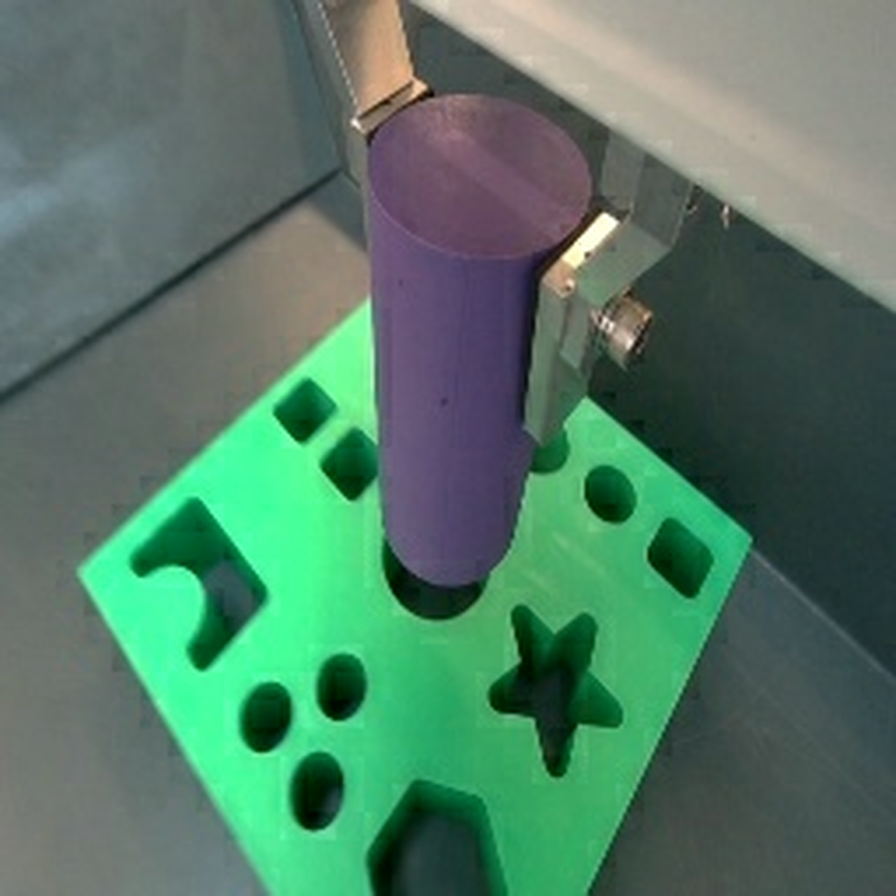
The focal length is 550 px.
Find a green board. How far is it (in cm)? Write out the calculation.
Position in the image: (323, 708)
Opposite edges: (140, 511), (649, 752)
Size in pixels = √((649 - 140)² + (752 - 511)²) = 563 px
Physical size ≈ 24.1 cm
Distance = focal length · physical size / size in pixels = 550 · 24.1 / 563 = 23.5 cm
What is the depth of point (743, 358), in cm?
28.6
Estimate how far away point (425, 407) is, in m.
0.136
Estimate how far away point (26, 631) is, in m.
0.281
